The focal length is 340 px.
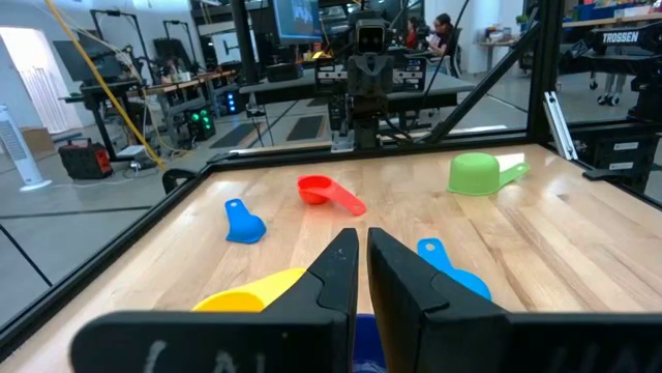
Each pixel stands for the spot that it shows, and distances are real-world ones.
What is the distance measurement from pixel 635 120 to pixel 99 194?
12.665ft

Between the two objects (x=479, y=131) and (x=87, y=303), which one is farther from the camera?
(x=479, y=131)

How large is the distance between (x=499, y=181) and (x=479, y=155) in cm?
5.1

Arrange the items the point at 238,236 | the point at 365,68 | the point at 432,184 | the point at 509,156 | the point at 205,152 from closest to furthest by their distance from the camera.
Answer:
the point at 238,236 < the point at 365,68 < the point at 432,184 < the point at 509,156 < the point at 205,152

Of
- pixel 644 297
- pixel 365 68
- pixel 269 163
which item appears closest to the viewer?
pixel 644 297

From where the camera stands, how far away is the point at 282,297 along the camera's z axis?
2.50 inches

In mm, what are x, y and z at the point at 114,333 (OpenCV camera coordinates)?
(-23, 15, 34)

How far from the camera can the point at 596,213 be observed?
17.01 inches

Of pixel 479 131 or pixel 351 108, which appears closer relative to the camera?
pixel 351 108

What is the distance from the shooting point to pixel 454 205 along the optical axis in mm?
499

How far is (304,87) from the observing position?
1115mm

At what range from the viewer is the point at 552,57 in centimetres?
64.2

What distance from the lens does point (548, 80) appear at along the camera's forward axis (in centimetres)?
65.7

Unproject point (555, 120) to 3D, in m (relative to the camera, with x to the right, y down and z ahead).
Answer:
(0.434, -0.134, 0.648)

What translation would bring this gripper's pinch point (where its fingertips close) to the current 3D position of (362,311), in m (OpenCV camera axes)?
(0.017, 0.098, 0.211)

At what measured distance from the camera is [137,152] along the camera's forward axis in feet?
13.055

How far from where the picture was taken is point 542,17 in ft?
2.031

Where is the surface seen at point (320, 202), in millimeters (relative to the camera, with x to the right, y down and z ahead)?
(-23, 22, 552)

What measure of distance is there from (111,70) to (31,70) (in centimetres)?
113.5

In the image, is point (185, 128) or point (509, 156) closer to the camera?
point (509, 156)

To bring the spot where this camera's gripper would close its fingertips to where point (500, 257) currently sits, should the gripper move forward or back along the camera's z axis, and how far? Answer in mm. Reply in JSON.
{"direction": "forward", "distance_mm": 264}

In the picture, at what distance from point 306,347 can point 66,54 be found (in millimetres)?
4712

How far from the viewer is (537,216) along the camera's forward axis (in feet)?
1.455

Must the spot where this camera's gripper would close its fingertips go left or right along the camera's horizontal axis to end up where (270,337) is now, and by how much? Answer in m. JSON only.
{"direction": "left", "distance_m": 0.017}

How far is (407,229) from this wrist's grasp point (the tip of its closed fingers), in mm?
355

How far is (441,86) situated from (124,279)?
3.478ft

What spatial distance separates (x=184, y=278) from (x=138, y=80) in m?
4.513
